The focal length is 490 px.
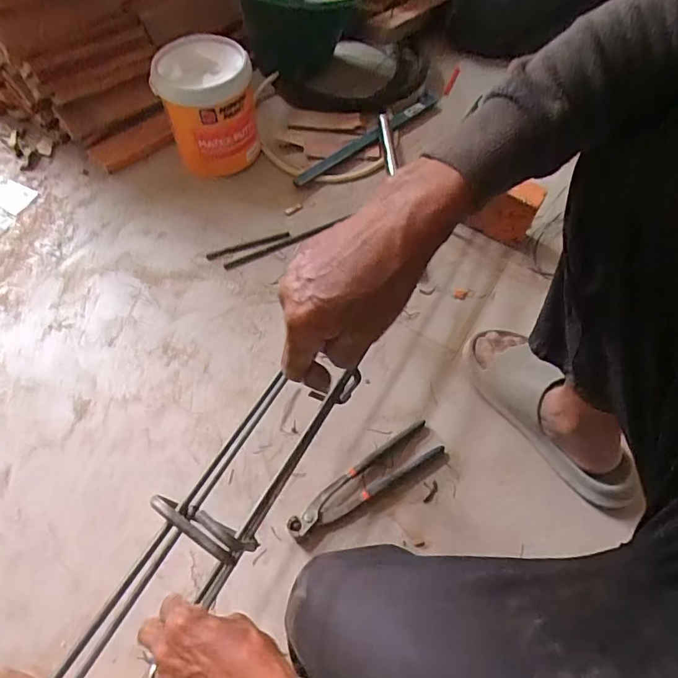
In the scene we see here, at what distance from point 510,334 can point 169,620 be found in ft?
1.784

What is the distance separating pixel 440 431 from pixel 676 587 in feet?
1.151

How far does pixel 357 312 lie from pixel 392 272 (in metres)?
0.033

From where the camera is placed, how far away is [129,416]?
651mm

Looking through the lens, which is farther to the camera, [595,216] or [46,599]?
[46,599]

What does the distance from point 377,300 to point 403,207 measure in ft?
0.183

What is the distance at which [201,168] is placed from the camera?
0.864 metres

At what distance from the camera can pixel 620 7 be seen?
10.71 inches

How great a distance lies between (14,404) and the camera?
25.29 inches

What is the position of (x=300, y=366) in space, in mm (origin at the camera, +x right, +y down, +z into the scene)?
(-25, 18, 329)

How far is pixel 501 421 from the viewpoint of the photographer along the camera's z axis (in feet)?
2.220

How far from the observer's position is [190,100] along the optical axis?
2.568 feet

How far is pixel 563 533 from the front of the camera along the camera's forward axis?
0.603 m

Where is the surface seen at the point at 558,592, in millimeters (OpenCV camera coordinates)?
(158, 182, 355)

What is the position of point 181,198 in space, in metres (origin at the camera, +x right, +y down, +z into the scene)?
(-0.262, -0.235, 0.823)

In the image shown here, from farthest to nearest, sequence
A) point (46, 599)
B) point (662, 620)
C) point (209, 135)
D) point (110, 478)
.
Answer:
point (209, 135) → point (110, 478) → point (46, 599) → point (662, 620)

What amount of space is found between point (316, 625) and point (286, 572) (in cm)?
14.1

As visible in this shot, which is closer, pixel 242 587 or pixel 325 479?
pixel 242 587

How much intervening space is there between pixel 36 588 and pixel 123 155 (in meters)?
0.665

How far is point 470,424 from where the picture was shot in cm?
67.4

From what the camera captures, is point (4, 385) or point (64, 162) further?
point (64, 162)

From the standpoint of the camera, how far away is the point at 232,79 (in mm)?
774

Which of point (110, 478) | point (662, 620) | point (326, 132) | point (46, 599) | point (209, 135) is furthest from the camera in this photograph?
point (326, 132)
